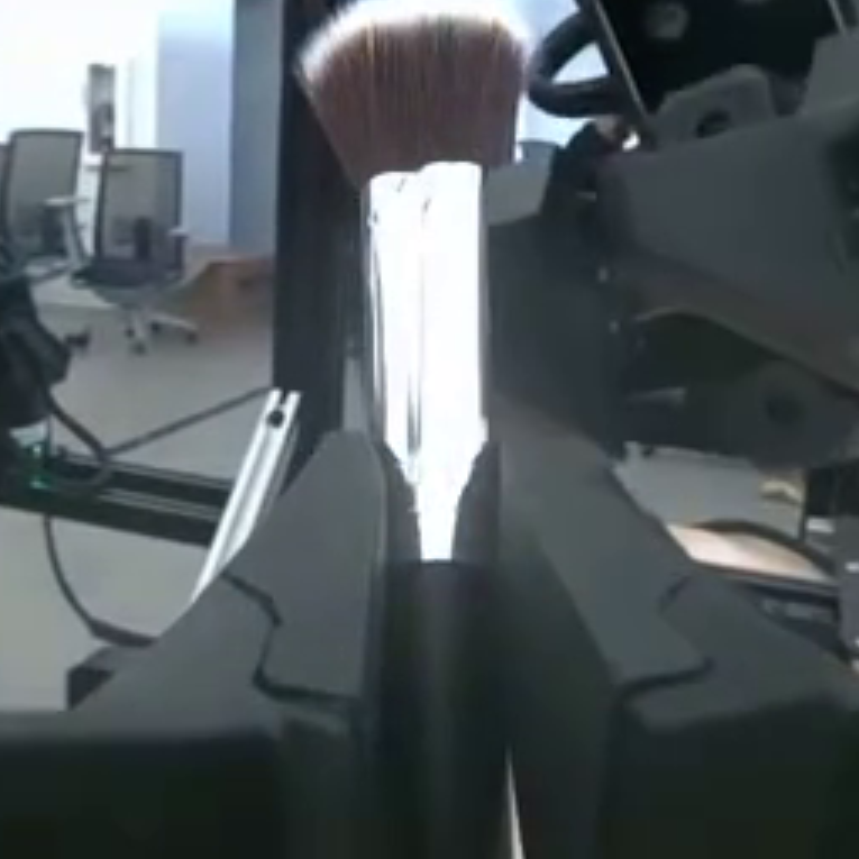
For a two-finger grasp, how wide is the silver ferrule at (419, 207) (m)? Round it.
0.01m.

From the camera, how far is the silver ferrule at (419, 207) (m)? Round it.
0.12m.

